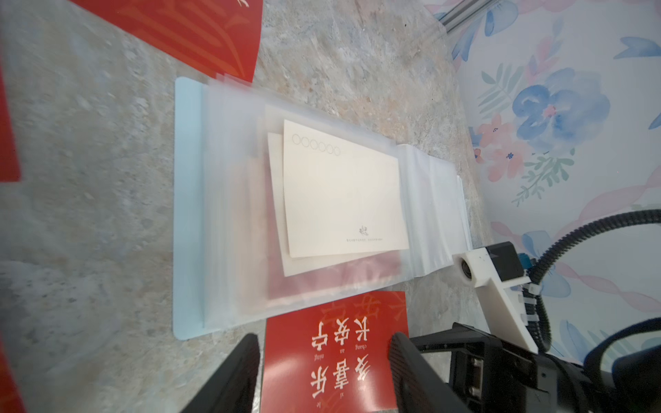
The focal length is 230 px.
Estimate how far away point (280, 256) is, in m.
0.147
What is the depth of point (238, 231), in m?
0.137
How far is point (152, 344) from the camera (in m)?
0.115
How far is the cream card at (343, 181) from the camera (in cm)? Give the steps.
True size ~ 9.3 cm
Edge pixels: (340, 138), (348, 253)
Size in pixels = sqrt((348 - 340)**2 + (253 - 138)**2) = 115 px
Depth = focal length * true size / size in pixels = 230 * 9.3 / 115 = 18.6 cm
